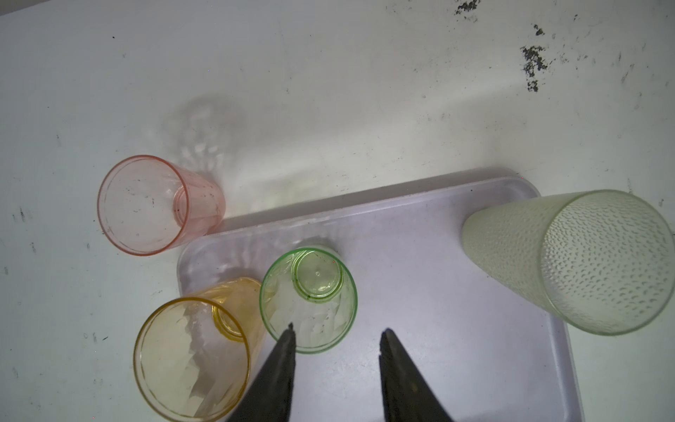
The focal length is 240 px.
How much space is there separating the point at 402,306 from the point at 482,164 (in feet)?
0.540

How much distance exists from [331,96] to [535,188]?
0.231 meters

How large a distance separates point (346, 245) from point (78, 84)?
1.133ft

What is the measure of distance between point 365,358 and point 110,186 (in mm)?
275

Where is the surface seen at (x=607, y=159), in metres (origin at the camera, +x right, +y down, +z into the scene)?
(0.286, -0.045, 0.250)

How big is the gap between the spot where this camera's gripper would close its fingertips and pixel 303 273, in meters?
0.164

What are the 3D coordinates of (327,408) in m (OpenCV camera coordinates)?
(-0.010, 0.201, 0.251)

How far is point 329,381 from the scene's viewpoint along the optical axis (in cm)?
25.2

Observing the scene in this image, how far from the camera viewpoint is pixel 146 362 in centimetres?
17.3

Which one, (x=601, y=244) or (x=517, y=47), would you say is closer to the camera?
(x=601, y=244)

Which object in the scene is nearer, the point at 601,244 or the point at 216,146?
the point at 601,244

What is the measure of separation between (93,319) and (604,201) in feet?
1.504

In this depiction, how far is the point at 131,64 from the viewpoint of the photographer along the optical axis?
26.6cm

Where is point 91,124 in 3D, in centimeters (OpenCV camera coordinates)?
(-27.5, -8.4, 26.6)

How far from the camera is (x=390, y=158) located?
0.256 meters

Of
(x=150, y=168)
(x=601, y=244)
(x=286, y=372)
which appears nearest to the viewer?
(x=286, y=372)

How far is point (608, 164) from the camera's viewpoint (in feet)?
0.819

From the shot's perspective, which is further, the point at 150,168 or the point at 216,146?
the point at 216,146

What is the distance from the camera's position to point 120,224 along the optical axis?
19.4cm

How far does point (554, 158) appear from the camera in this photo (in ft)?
0.824

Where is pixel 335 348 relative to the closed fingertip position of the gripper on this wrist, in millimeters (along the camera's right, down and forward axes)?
(0, 91, 158)

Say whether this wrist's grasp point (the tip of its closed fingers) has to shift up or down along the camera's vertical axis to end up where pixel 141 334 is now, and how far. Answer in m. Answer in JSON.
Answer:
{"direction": "down", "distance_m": 0.035}

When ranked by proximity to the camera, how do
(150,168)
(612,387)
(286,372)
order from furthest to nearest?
(612,387), (150,168), (286,372)

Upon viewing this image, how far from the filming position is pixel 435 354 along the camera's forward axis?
24.9 centimetres

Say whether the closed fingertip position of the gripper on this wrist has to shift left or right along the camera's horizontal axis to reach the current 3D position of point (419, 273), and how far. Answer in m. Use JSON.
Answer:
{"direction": "right", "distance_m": 0.088}

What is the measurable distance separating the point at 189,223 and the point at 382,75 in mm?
232

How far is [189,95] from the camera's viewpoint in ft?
0.864
